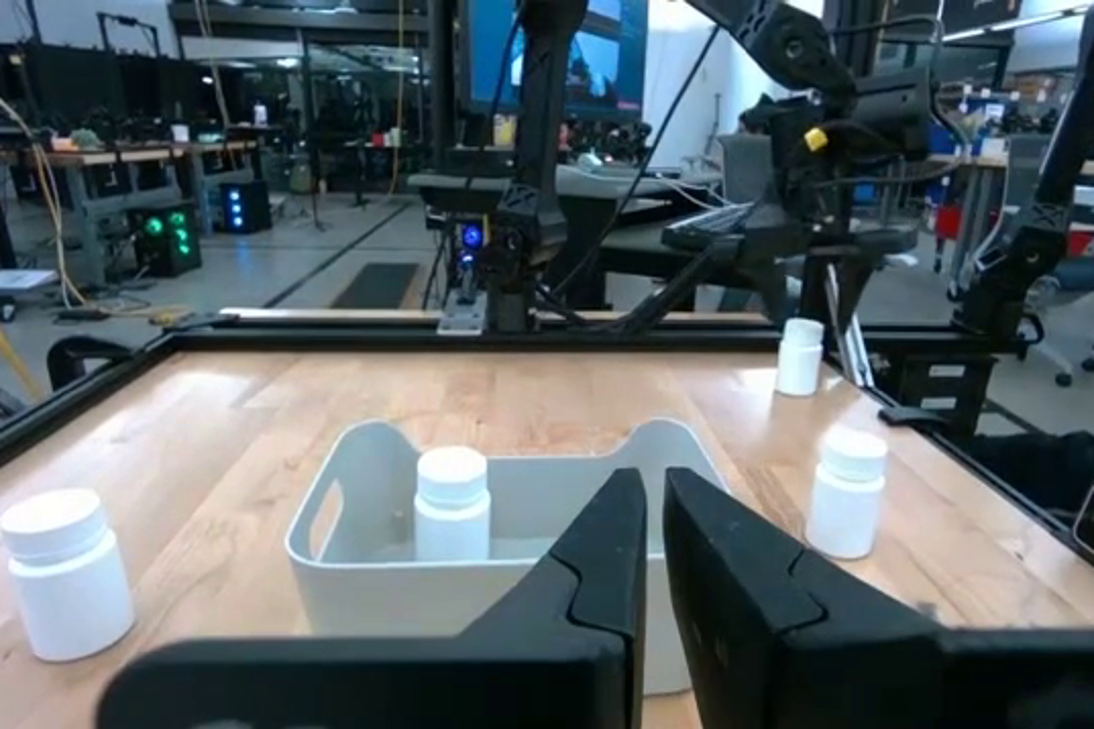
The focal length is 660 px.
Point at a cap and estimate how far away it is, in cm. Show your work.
Position in the image: (852, 455)
Endpoints: (822, 453), (887, 453)
Size in pixels = 887 − 822 = 65 px
True size ≈ 3.7 cm
Distance from the camera = focal length × true size / size in pixels = 660 × 3.7 / 65 = 37.6 cm
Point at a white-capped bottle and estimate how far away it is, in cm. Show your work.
Position in the image: (842, 499)
Endpoints: (814, 487), (880, 499)
Size in pixels = √((880 − 814)² + (499 − 487)²) = 67 px
True size ≈ 3.9 cm
Distance from the camera = focal length × true size / size in pixels = 660 × 3.9 / 67 = 38.4 cm
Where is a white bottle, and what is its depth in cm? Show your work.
Position in the image: (60, 538)
Endpoints: (46, 493), (89, 654)
Size in pixels = √((89 − 46)² + (654 − 493)²) = 167 px
True size ≈ 7.8 cm
Distance from the camera = focal length × true size / size in pixels = 660 × 7.8 / 167 = 30.8 cm
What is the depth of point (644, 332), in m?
0.795
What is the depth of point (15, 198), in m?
3.595
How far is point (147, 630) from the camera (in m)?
0.323
